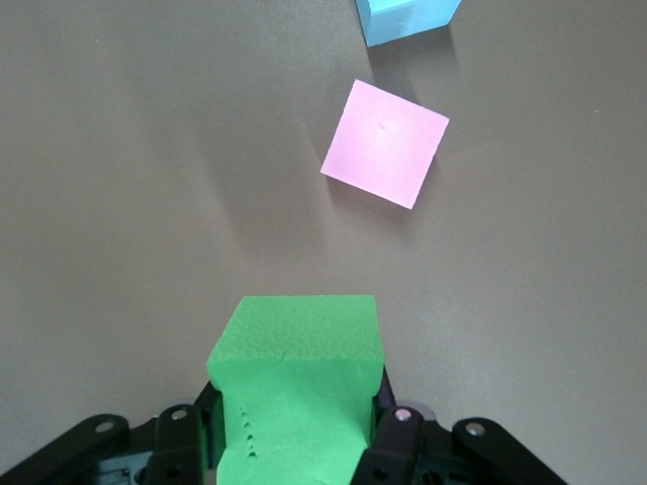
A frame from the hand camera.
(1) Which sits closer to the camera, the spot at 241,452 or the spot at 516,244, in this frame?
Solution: The spot at 241,452.
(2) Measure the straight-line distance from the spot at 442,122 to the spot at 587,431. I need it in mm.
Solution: 290 millimetres.
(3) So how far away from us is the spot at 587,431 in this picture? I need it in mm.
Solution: 327 millimetres.
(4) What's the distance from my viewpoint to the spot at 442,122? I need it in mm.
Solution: 237 millimetres.
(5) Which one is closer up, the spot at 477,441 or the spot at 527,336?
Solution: The spot at 477,441.
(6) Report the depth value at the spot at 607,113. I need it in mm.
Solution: 285 millimetres.
